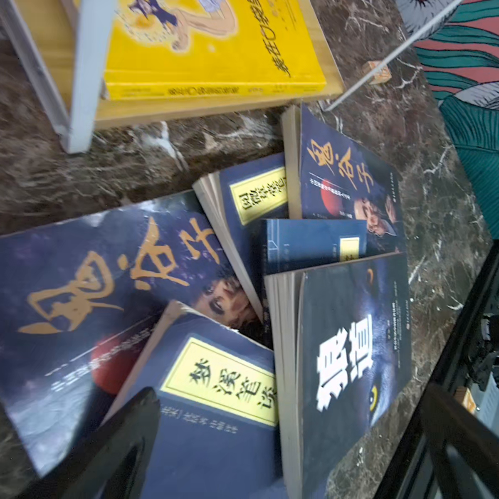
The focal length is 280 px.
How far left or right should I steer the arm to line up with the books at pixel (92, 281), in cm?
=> 11.0 centimetres left.
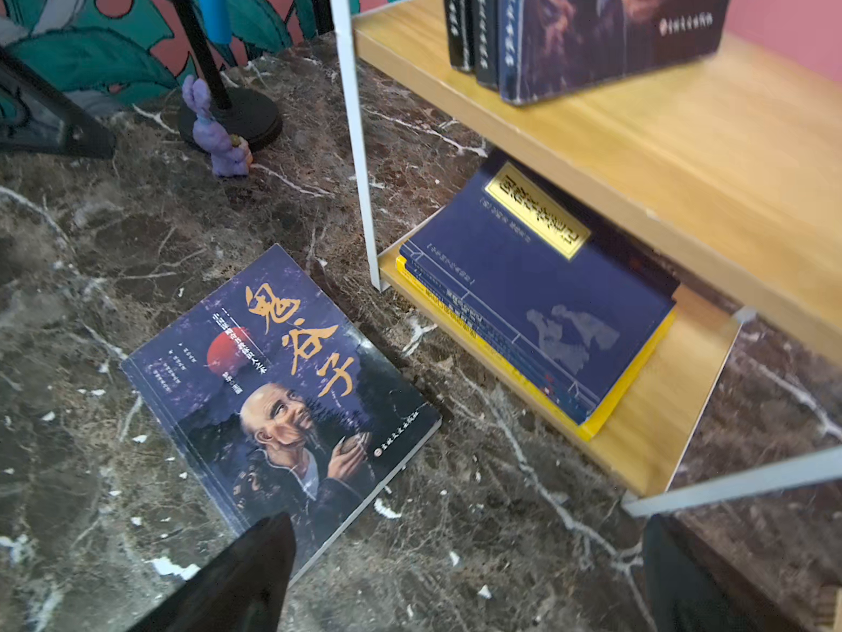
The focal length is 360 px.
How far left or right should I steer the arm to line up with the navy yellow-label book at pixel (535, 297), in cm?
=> 5.7 centimetres right.
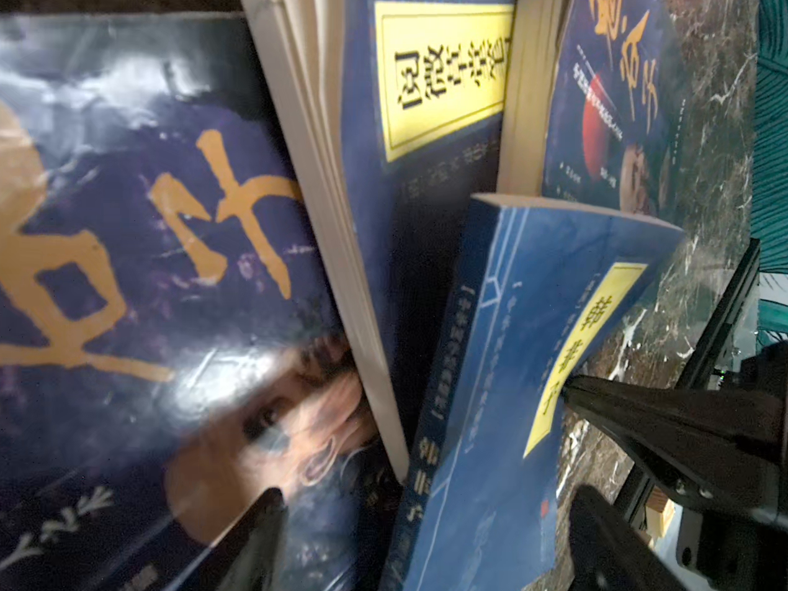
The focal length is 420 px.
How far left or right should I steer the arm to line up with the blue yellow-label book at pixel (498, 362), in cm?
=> 2.1 centimetres right.
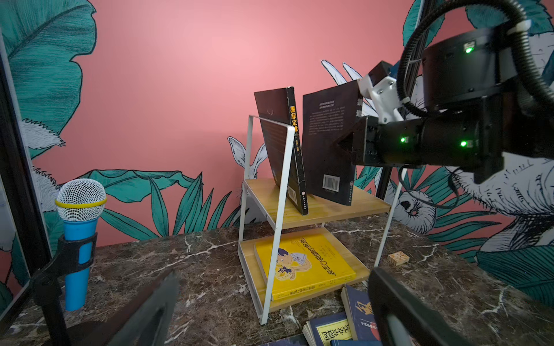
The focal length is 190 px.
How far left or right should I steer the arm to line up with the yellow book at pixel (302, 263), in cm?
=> 7.9 centimetres right.
